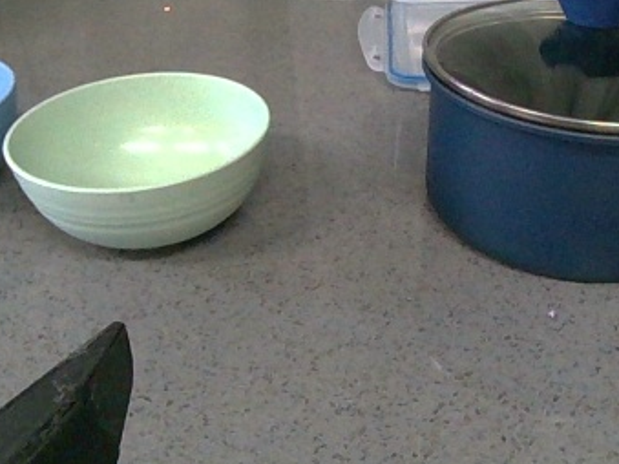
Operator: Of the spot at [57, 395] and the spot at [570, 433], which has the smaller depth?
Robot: The spot at [57, 395]
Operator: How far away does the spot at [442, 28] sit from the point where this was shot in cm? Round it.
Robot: Approximately 39 centimeters
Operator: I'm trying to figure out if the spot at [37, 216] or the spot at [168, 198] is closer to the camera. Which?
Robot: The spot at [168, 198]
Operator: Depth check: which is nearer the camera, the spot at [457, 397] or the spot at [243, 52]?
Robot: The spot at [457, 397]
